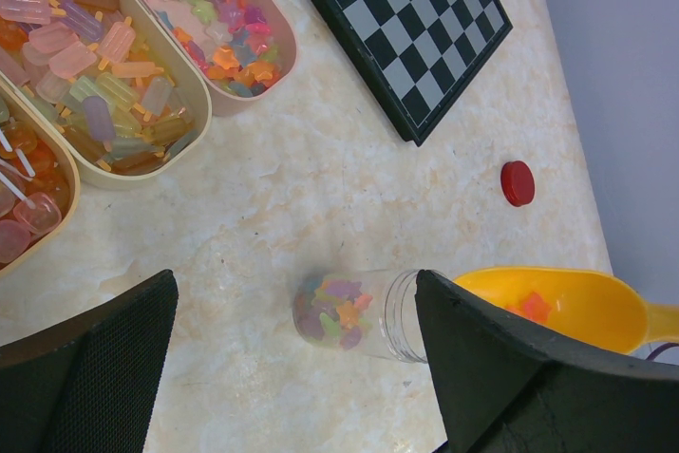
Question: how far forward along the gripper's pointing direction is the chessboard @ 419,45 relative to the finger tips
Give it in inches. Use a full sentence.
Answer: Projected onto the approach axis, the distance from the fingertips to the chessboard @ 419,45 comes to 14.8 in.

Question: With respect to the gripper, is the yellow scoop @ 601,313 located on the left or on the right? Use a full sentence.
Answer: To grasp the yellow scoop @ 601,313, the jaws have to slide right.

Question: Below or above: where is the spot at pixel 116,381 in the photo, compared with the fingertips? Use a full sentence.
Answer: The spot at pixel 116,381 appears below the fingertips in the photo.

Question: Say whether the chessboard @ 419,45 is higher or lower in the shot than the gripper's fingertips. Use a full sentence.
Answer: In the shot, the chessboard @ 419,45 appears higher than the gripper's fingertips.

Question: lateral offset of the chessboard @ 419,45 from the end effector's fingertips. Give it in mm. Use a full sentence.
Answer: The left/right displacement of the chessboard @ 419,45 relative to the tool tip is 139 mm right.

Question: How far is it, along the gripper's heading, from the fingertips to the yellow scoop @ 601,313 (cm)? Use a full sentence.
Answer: Measured along the approach axis, the fingertips are short of the yellow scoop @ 601,313 by 4.2 cm.

